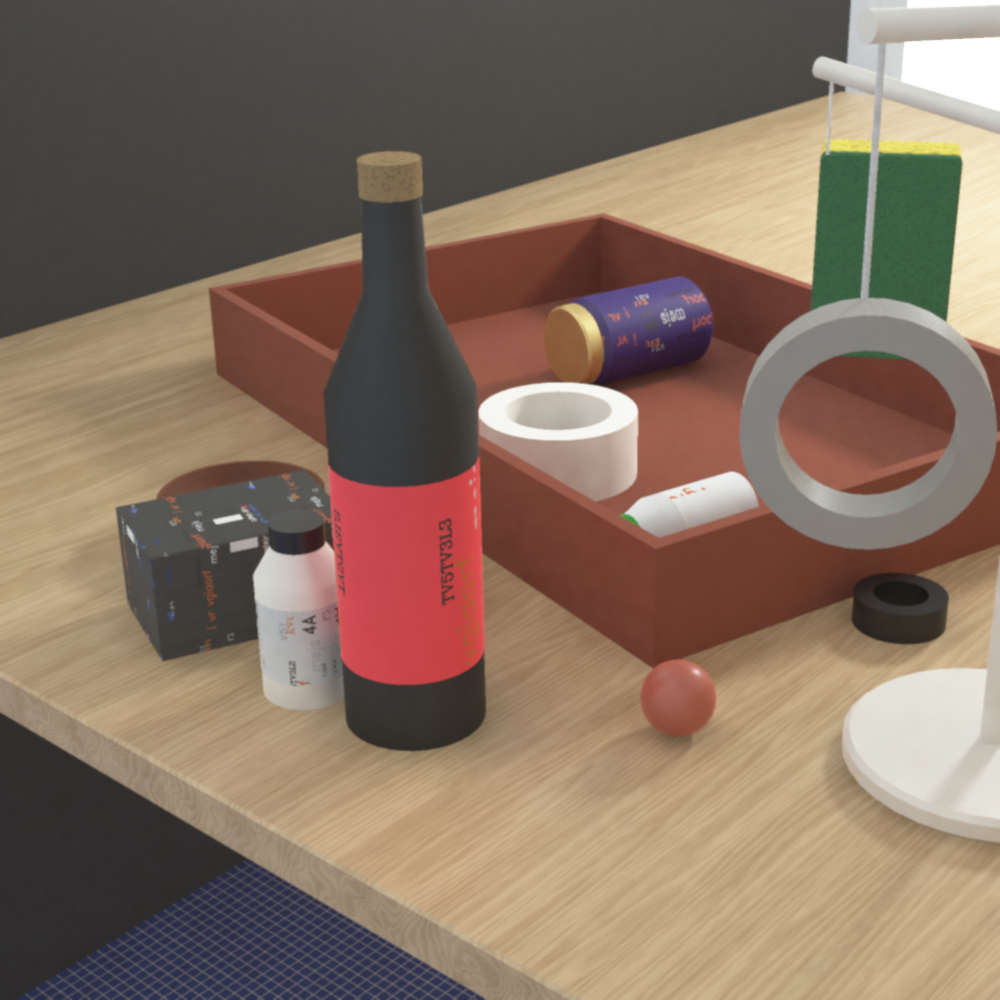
- Ranking the sponge @ (899, 225) and the surface at (352, 249) by distance from the camera, which comes out farther?
- the surface at (352, 249)
- what depth is the bottle @ (299, 614) at
- roughly 34.9 in
- Of the two, the surface at (596, 271) and the surface at (677, 170), which is closest to the camera?
- the surface at (596, 271)
- Roughly how far is the bottle @ (299, 614) from the surface at (596, 271) in the actual scene?
- roughly 30.2 in
- Which is closest to the camera between the surface at (490, 473) and the surface at (891, 355)?
- the surface at (891, 355)
- Roughly how far is the surface at (352, 249) from the sponge @ (899, 225) in the actual scene?
- roughly 39.4 in
- How far is the surface at (406, 476) from where the picture was taken?
- roughly 31.8 in
